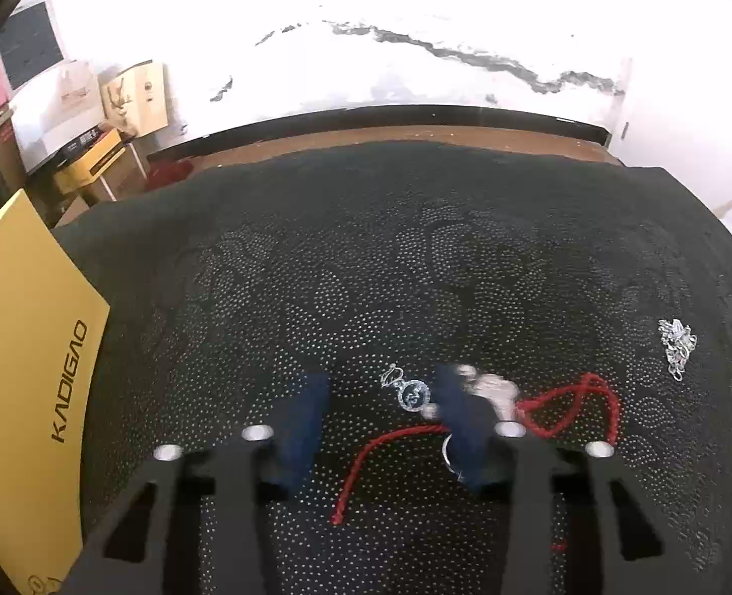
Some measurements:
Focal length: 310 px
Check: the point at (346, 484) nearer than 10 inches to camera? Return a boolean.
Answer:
True
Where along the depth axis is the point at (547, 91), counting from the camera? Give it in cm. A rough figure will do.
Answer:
Approximately 106 centimeters
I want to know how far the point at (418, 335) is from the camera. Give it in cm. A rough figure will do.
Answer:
Approximately 14 centimeters
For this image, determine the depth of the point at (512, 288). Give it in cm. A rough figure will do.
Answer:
Approximately 15 centimeters
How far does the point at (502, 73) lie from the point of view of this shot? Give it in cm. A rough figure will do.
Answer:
Approximately 102 centimeters
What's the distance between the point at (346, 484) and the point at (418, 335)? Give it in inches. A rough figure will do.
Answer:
Approximately 3 inches
